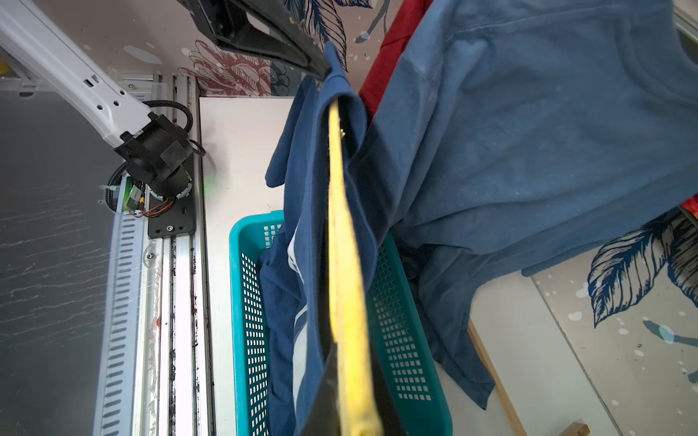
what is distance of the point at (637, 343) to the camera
49.0 cm
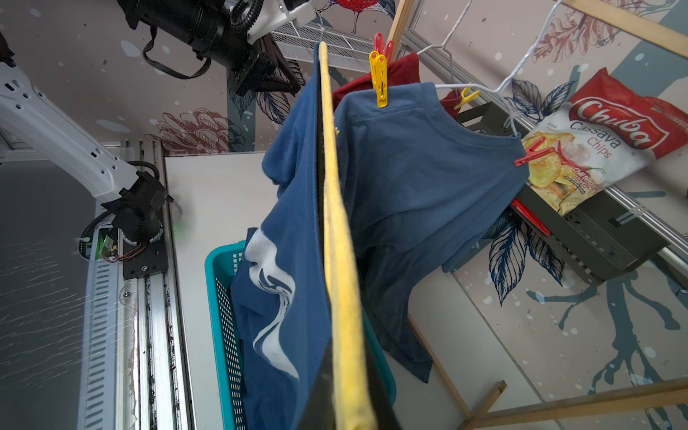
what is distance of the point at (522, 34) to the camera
56.6 cm
